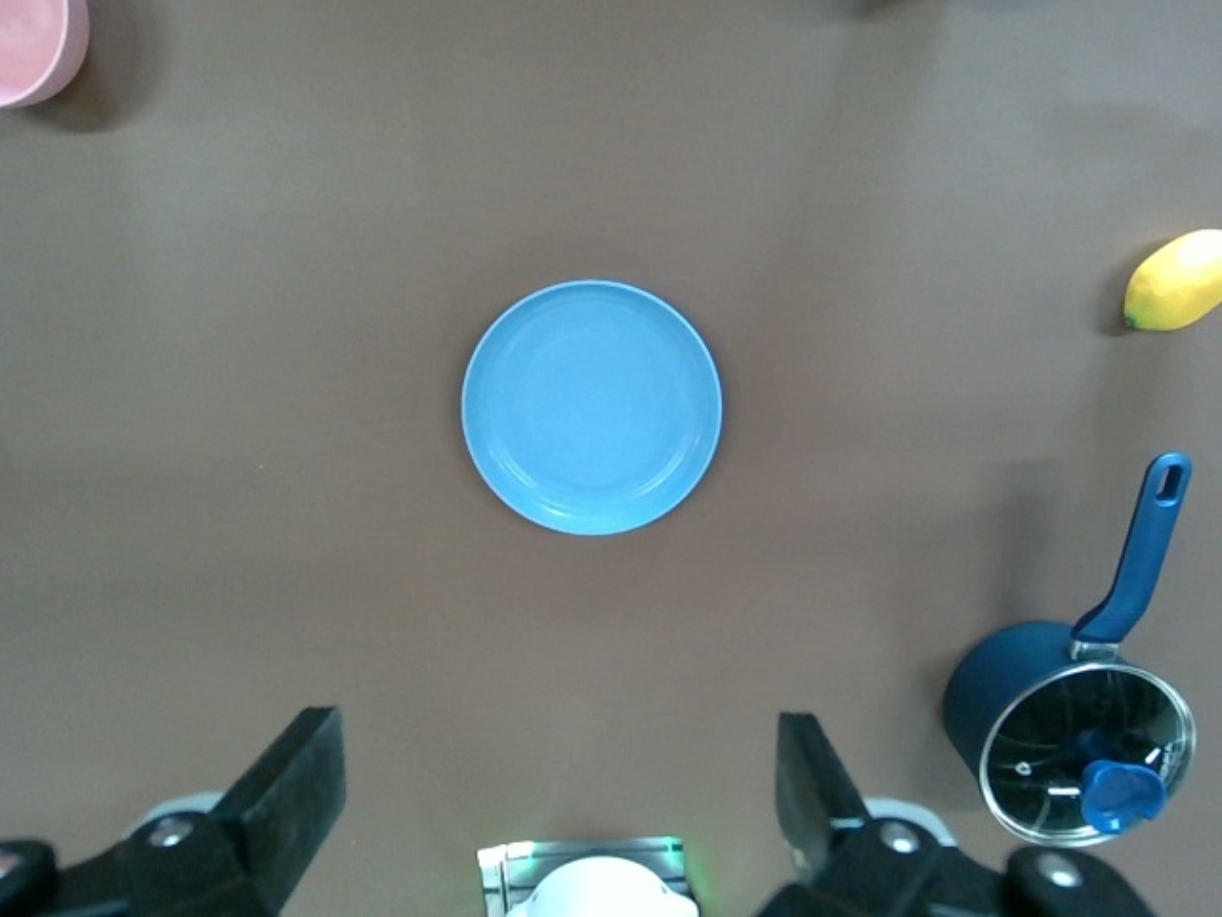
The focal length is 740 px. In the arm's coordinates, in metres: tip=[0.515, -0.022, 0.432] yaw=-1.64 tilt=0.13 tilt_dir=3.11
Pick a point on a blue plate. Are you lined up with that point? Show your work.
Blue plate: at (592, 409)
Where the gripper would land: (593, 403)
Offset right in the picture ≈ -0.001 m
Offset up in the picture ≈ -0.005 m
Picture right, in the arm's axes = (cos(yaw), sin(yaw)) = (cos(-1.64), sin(-1.64)) = (-0.069, -0.998)
Picture up, in the arm's axes = (-sin(yaw), cos(yaw)) = (0.998, -0.069)
Move = offset right × picture right + offset up × picture up = -0.001 × (-0.069, -0.998) + (-0.005) × (0.998, -0.069) = (-0.005, 0.001) m
Target = tip + move = (0.515, -0.022) + (-0.005, 0.001) = (0.510, -0.021) m
Length of the move = √((-0.005)² + 0.001²) = 0.005 m
Lined up (within 0.02 m)? 0.005 < 0.02, so yes
